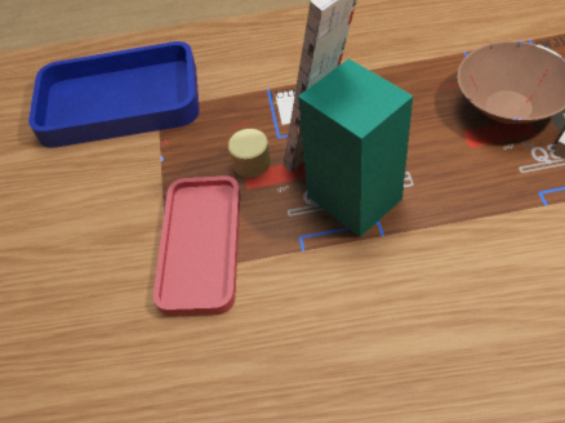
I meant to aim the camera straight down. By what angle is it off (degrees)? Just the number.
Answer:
35
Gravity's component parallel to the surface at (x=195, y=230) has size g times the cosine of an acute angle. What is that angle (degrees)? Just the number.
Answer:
90
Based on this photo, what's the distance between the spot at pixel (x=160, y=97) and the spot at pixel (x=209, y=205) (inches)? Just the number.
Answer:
6.9
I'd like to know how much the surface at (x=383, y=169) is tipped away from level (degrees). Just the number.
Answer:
90
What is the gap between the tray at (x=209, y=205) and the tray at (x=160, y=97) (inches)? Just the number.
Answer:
3.4
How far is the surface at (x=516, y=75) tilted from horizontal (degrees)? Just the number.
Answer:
48
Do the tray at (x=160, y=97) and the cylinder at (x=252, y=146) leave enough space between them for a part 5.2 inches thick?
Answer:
no
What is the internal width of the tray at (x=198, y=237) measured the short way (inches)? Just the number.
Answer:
2.4
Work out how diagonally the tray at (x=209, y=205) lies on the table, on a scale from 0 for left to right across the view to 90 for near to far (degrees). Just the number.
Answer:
90
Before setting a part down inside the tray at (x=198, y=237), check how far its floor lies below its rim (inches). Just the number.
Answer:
0.3
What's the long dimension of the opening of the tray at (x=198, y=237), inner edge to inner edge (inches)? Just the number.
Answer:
5.3
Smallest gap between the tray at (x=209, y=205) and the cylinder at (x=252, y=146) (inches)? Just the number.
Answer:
0.5
